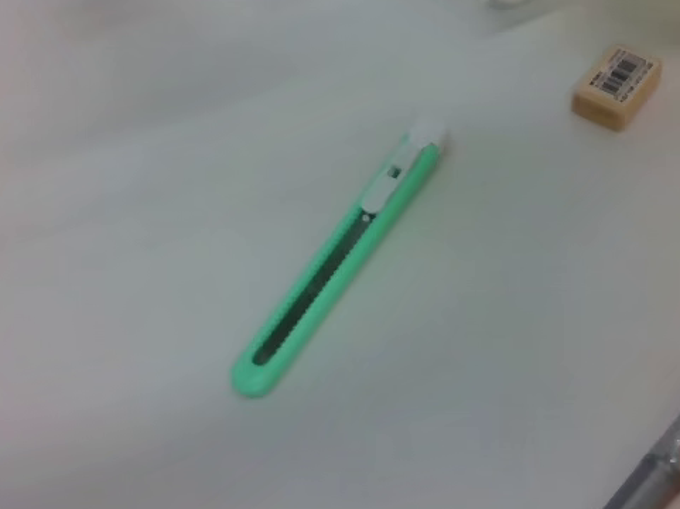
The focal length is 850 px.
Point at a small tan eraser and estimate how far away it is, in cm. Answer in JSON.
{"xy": [610, 95], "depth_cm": 32.9}
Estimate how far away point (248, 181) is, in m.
0.340
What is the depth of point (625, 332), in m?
0.291
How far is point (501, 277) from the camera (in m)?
0.306
